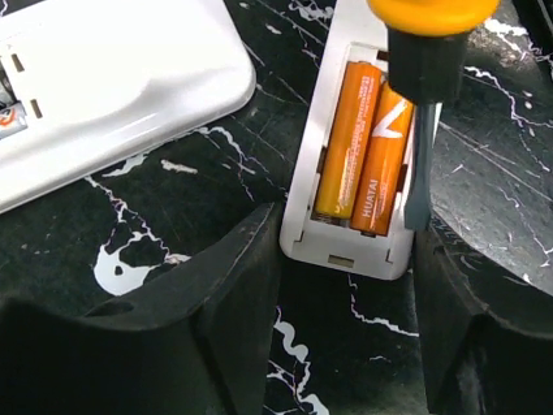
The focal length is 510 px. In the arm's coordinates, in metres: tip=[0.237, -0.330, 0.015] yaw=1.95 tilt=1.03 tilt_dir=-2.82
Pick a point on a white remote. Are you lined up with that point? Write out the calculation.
White remote: at (350, 240)
Spot straight below the gripper: (345, 218)
Error right in the picture ≈ 0.001 m
Error up in the picture ≈ -0.006 m
Picture right, in the arm's axes = (cos(yaw), sin(yaw)) = (cos(1.95), sin(1.95)) = (-0.370, 0.929)
Picture up, in the arm's axes = (-sin(yaw), cos(yaw)) = (-0.929, -0.370)
Move = error right × picture right + error up × picture up = 0.001 × (-0.370, 0.929) + (-0.006) × (-0.929, -0.370) = (0.005, 0.003) m
New position = tip + move = (0.237, -0.330) + (0.005, 0.003) = (0.242, -0.327) m
Distance to move = √(0.005² + 0.003²) = 0.006 m
Lined up (within 0.02 m)? 0.006 < 0.02, so yes
